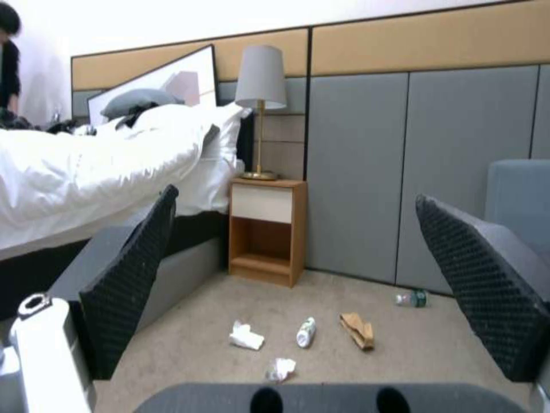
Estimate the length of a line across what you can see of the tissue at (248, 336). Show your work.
True size: about 13.0 cm
Opposite edges: (231, 331), (264, 342)
Size in the image = sqrt((264 - 231)^2 + (342 - 331)^2) = 35 px
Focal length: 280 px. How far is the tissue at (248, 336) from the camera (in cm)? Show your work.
Depth = focal length * true size / size in the image = 280 * 13.0 / 35 = 104.0 cm
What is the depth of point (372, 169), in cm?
153.8
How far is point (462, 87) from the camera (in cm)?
135.8
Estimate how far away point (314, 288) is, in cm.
148.9
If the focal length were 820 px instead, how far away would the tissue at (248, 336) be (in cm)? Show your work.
Depth = focal length * true size / size in the image = 820 * 13.0 / 35 = 304.6 cm
